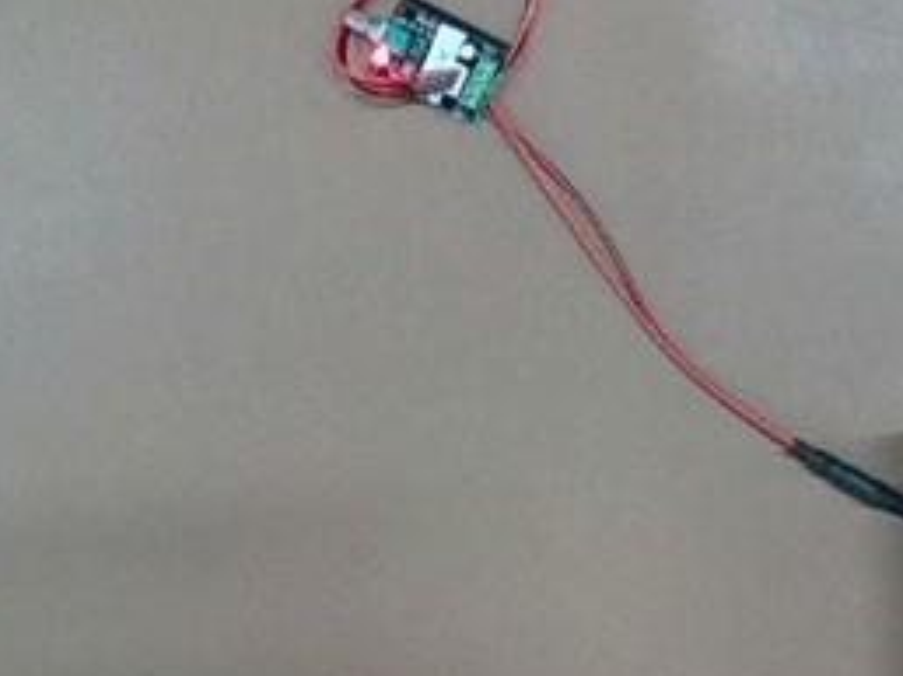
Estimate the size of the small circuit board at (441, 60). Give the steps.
True size ≈ 5.1 cm
Opposite edges: (378, 29), (491, 85)
Size in pixels = √((491 − 378)² + (85 − 29)²) = 126 px
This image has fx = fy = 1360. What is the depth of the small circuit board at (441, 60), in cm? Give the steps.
Distance from the camera = focal length × true size / size in pixels = 1360 × 5.1 / 126 = 55.0 cm
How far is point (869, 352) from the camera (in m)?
0.565
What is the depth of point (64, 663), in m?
0.608
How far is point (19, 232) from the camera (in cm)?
58.1
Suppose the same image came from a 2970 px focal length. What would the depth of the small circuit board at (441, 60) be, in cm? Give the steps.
Distance from the camera = focal length × true size / size in pixels = 2970 × 5.1 / 126 = 120.2 cm
